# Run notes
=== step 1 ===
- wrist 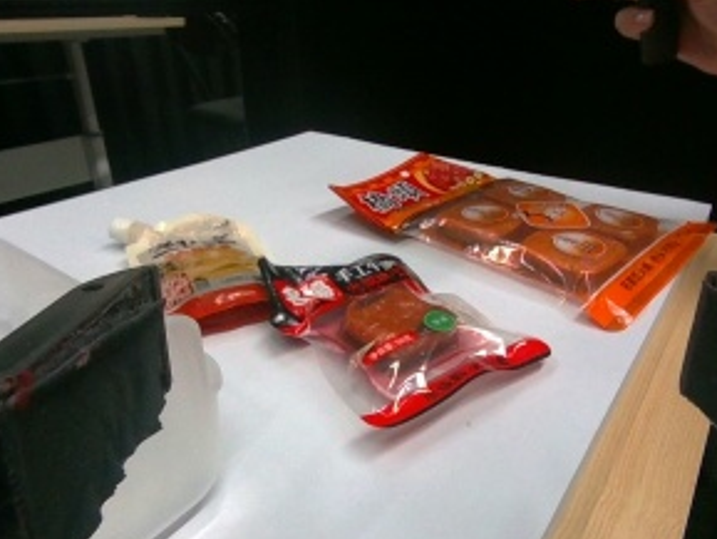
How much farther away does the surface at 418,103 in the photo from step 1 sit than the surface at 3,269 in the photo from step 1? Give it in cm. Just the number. 107.0
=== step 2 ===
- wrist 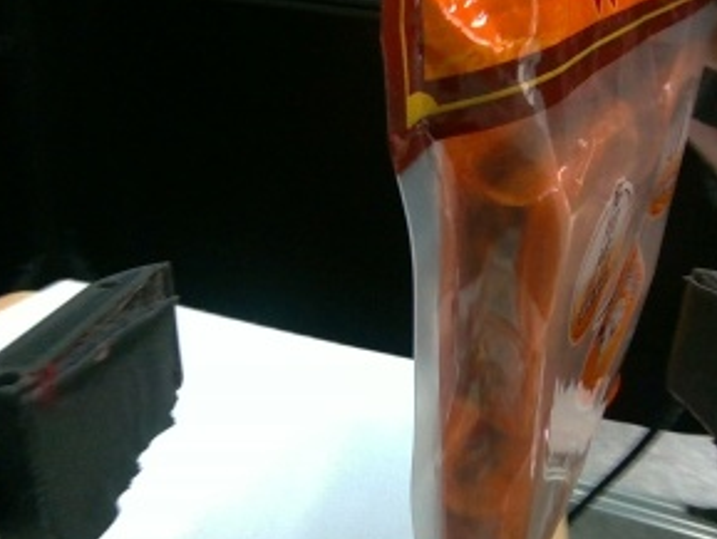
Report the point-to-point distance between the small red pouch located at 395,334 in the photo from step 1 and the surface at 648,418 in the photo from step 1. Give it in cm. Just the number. 14.0
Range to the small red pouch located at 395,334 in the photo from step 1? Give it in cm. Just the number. 27.4
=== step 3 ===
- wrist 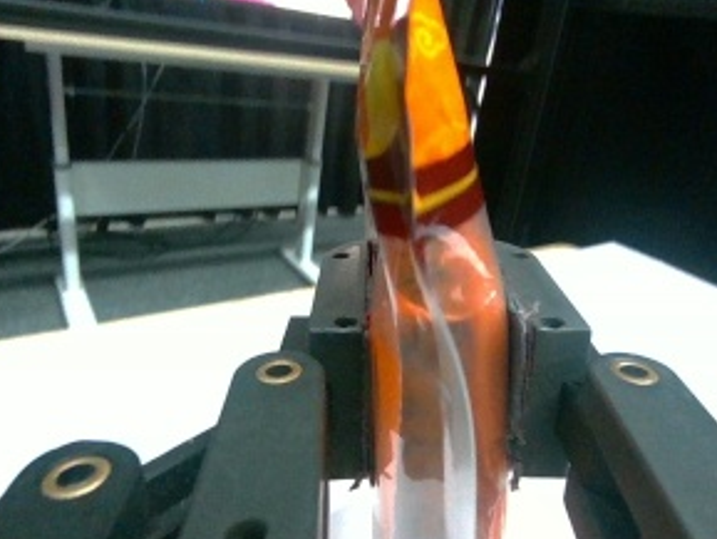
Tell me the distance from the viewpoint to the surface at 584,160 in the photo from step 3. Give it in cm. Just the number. 140.8
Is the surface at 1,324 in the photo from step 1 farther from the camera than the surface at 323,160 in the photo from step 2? no
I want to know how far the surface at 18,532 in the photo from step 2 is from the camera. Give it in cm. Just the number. 6.2
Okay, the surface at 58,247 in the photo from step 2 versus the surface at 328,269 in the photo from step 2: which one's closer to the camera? surface at 328,269 in the photo from step 2
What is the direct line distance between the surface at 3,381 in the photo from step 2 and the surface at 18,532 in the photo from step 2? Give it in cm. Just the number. 1.7
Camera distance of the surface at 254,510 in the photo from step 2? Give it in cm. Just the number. 34.7
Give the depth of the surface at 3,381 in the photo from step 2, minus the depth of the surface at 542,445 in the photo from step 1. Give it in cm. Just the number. -17.3
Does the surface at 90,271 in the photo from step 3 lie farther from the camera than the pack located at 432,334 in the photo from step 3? yes
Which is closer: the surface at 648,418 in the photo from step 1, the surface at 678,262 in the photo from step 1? surface at 648,418 in the photo from step 1
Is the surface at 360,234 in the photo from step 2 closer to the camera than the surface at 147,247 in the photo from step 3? yes
